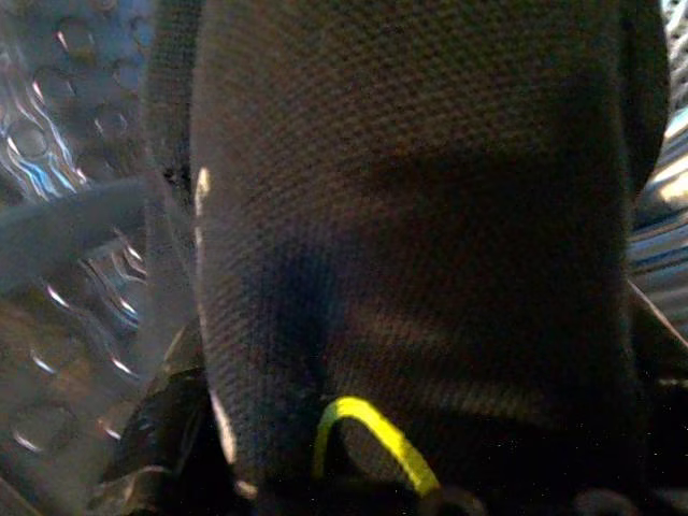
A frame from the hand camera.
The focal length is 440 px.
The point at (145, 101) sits 2.8 inches from the camera.
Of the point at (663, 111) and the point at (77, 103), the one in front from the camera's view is the point at (663, 111).
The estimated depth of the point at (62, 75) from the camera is 11.8 inches.
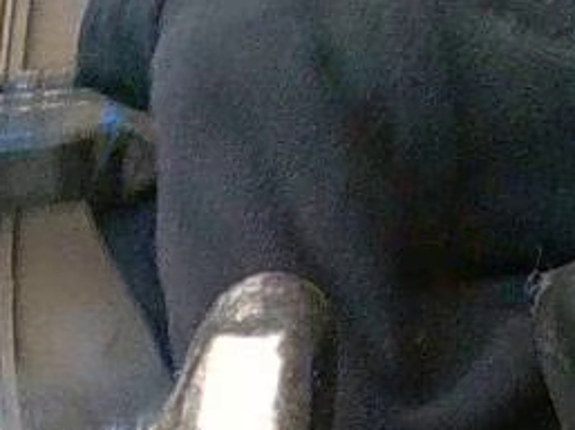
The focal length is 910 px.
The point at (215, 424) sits 2.6 inches from the camera.
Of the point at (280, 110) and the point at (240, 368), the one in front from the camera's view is the point at (240, 368).
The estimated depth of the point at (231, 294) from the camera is 3.2 inches.
